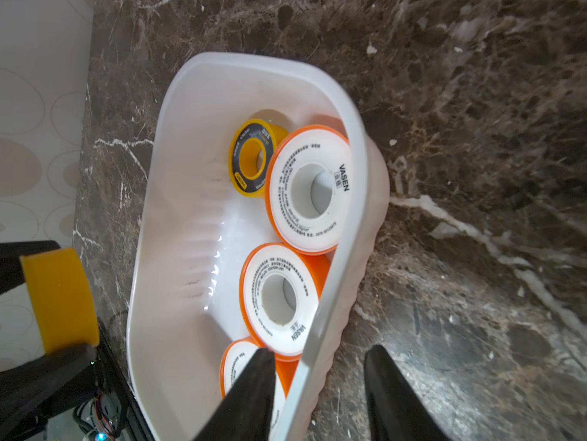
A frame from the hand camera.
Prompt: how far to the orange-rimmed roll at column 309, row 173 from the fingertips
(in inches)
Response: 3.9

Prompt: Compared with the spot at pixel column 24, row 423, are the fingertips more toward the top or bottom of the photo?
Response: top

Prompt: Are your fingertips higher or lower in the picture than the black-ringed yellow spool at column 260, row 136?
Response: lower

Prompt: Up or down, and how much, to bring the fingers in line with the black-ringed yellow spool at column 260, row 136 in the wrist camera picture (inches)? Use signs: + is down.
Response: -2.2

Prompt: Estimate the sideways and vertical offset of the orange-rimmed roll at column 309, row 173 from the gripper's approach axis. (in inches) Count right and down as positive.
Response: -0.3, -1.6

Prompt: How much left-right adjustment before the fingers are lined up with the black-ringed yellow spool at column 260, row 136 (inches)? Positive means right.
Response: -1.7

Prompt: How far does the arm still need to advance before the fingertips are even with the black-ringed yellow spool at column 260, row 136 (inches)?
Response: 4.8

